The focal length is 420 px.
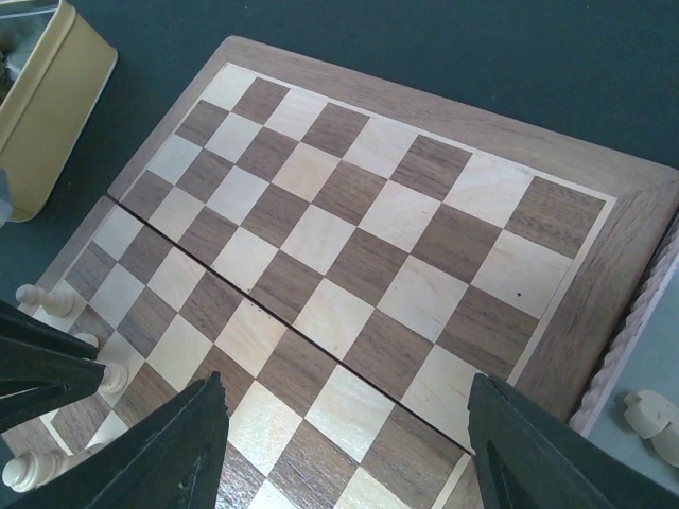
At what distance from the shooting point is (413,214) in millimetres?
199

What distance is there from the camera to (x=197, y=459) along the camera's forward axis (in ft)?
0.261

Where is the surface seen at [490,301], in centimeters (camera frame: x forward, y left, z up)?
(17.3, -6.5, -1.9)

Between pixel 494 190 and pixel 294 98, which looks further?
pixel 294 98

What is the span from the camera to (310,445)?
176mm

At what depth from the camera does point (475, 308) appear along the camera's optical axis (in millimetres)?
174

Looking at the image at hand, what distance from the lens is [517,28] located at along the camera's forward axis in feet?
0.811

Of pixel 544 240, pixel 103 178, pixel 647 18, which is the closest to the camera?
pixel 544 240

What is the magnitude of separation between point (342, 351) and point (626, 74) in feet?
0.673

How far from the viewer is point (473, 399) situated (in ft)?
0.304

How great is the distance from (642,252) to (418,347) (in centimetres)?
9.5

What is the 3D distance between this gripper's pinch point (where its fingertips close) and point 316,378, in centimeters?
9.3

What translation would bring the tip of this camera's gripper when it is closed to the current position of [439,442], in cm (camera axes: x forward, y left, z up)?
(6.5, -3.8, -3.9)

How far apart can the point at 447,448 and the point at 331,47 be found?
262mm

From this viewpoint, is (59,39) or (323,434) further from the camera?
(59,39)

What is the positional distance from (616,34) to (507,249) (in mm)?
151

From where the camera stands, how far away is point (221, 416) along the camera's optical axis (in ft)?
0.300

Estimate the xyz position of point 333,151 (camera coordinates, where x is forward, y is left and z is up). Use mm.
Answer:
(228, 1, 57)

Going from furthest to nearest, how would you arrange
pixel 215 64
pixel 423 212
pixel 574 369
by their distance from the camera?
pixel 215 64 → pixel 423 212 → pixel 574 369

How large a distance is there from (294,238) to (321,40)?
0.167 m

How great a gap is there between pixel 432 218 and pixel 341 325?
6.5cm

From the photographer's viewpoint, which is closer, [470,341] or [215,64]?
[470,341]

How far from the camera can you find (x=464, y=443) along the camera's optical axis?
0.157m

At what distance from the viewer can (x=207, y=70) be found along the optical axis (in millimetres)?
289

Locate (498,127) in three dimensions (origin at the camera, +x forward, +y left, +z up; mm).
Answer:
(201, -79, 62)

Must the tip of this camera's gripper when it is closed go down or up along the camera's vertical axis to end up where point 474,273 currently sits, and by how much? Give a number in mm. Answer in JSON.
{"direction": "up", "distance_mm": 26}

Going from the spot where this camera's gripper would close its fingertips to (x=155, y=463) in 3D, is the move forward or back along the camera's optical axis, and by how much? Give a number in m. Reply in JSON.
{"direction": "back", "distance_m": 0.034}
